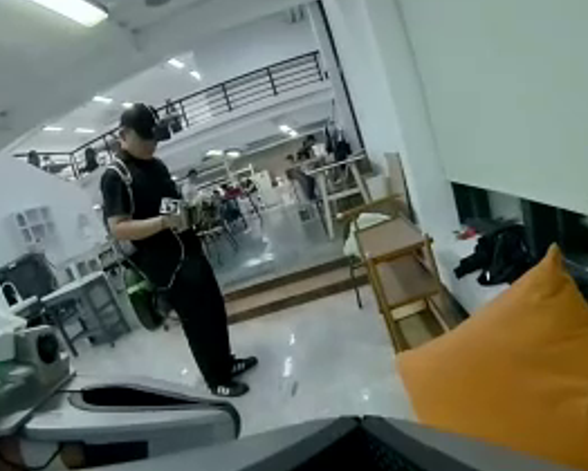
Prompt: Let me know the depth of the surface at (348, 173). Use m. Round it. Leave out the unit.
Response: 3.78

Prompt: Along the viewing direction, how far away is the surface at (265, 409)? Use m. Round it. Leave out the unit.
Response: 1.83

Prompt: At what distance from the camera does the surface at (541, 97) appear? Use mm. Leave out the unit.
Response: 836

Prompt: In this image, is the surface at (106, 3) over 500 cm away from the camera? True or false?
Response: false

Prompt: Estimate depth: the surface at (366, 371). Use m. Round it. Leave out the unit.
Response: 1.82

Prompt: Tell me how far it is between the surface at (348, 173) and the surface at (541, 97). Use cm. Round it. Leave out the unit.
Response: 295

